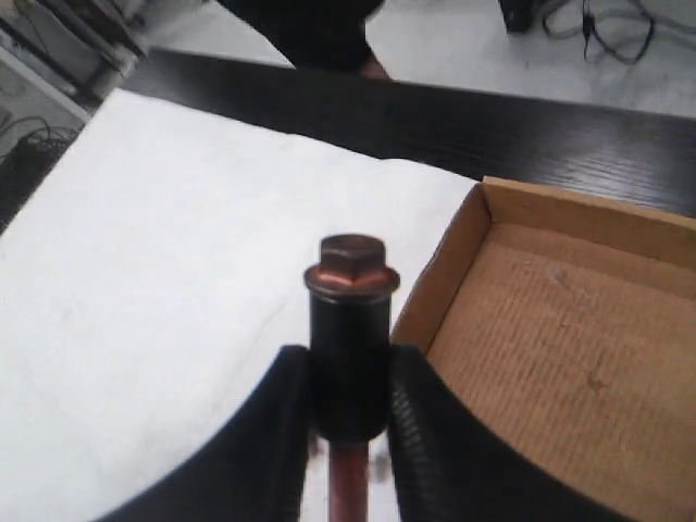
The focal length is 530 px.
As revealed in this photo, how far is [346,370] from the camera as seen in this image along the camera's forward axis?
0.103 m

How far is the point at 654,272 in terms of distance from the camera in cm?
29.8

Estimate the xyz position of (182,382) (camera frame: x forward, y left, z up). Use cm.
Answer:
(41.0, 12.8, -11.1)

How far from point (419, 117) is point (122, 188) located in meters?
0.334

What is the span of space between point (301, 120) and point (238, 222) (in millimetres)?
117

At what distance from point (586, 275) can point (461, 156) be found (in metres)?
0.132

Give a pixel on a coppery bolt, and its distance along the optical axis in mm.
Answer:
(352, 271), 100 mm

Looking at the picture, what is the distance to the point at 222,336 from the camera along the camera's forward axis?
0.414 metres

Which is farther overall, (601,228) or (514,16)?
(514,16)

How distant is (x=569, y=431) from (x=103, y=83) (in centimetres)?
250.3

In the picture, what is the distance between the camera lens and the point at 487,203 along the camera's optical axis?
13.55 inches

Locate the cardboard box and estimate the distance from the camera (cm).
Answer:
(567, 360), 29.6 cm

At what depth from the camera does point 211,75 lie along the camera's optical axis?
2.016ft

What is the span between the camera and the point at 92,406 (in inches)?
17.27

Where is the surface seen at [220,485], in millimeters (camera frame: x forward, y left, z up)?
(67, 16, -31)

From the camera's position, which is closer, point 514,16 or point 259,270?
point 259,270

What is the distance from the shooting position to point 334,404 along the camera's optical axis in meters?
0.104

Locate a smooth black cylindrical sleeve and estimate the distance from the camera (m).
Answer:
(348, 364), 0.102 m

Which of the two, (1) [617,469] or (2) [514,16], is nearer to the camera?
(1) [617,469]

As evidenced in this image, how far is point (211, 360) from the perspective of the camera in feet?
1.336
